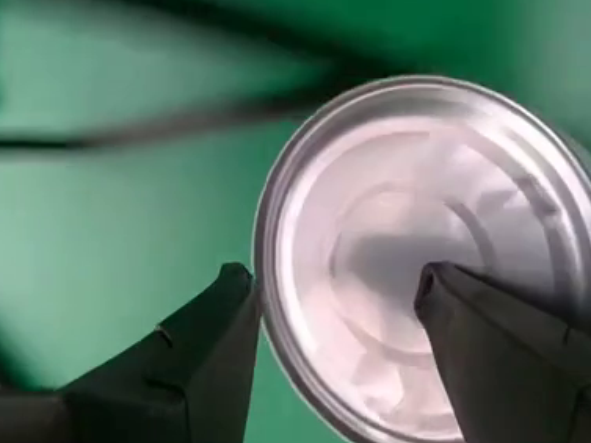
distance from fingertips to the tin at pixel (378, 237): 1.4 cm
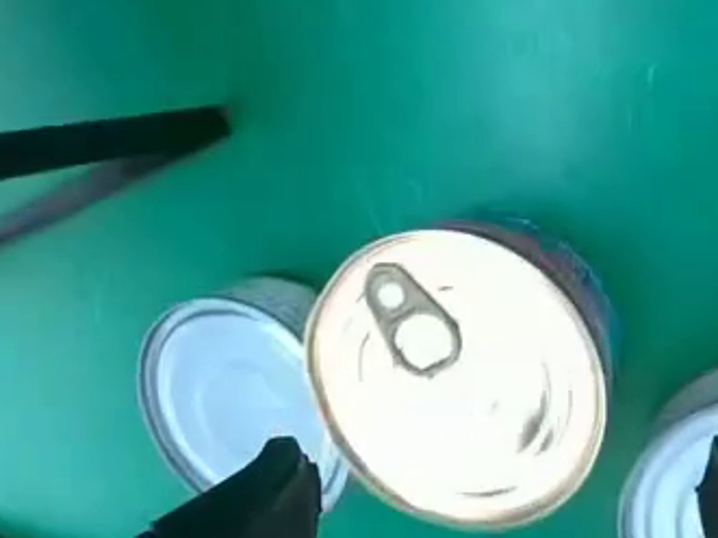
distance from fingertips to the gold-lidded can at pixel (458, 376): 8.6 cm
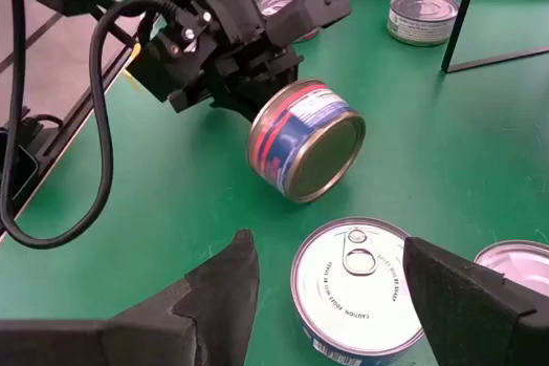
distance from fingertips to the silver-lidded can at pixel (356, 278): 10.3 cm
